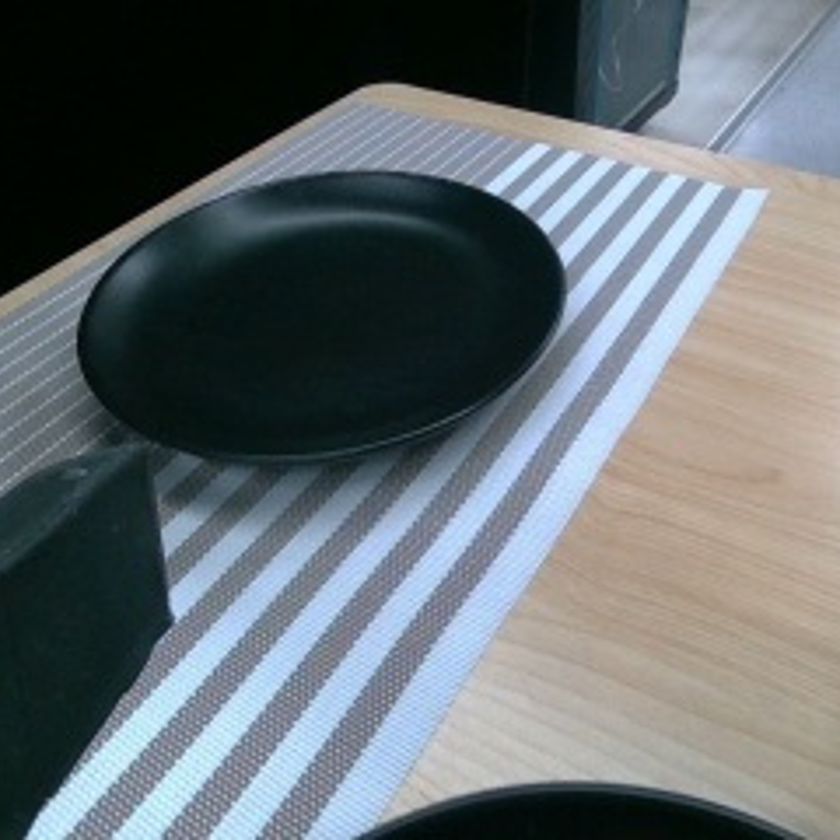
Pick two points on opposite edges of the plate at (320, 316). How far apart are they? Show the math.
Actual size ~ 20.7 cm
Opposite edges: (84, 377), (559, 258)
Apparent size = sqrt((559 - 84)**2 + (377 - 258)**2) = 490 px
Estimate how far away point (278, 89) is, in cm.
136.6
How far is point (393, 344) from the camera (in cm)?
34.1
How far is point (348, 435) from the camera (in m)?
0.282
